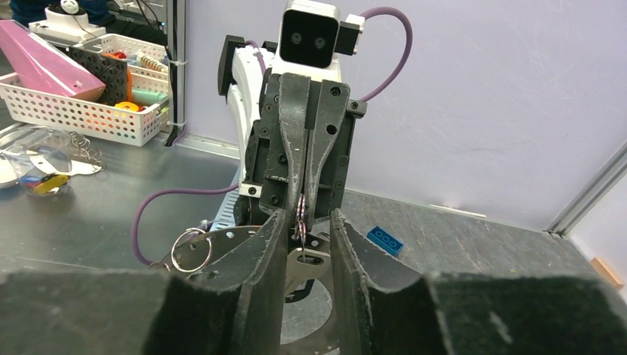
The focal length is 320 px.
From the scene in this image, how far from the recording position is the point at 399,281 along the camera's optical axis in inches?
2.74

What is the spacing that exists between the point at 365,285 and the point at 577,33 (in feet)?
2.58

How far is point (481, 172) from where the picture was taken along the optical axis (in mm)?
785

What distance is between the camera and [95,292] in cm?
3.3

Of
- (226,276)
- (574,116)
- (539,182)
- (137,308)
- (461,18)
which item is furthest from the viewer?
(539,182)

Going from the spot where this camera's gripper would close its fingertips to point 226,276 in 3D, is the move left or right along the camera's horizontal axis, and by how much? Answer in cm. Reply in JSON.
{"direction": "left", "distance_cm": 1.8}

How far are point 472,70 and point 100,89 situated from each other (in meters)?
0.80

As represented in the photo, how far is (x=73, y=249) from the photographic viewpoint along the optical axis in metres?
0.45

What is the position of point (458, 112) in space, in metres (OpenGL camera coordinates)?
(0.325, 0.147, -0.704)

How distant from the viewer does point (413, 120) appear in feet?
2.36

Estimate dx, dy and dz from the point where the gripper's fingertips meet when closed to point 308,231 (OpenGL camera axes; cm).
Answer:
(0.0, -1.0, -1.5)

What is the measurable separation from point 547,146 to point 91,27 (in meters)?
1.41

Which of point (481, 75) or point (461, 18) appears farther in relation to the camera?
point (481, 75)

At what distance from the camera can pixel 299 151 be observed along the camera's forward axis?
0.639 feet

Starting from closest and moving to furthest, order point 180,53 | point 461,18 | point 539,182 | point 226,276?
1. point 226,276
2. point 461,18
3. point 180,53
4. point 539,182

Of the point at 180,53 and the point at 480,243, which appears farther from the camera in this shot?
the point at 480,243

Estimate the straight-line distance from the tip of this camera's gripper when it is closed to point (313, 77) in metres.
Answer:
0.15

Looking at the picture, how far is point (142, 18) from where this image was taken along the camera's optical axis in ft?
4.72

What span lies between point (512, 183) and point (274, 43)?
671 millimetres

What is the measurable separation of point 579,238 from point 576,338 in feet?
3.36

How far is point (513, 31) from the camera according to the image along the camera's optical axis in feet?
1.99

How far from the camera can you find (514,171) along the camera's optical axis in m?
0.78

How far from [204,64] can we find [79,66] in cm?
26.9

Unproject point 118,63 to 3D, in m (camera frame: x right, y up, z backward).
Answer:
(-0.434, 0.257, -0.712)

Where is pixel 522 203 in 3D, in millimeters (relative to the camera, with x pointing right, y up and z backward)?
(551, -66, -831)

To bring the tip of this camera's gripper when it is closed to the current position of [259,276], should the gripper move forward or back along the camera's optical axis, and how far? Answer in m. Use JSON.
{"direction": "back", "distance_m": 0.075}

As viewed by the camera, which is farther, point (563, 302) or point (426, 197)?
point (426, 197)
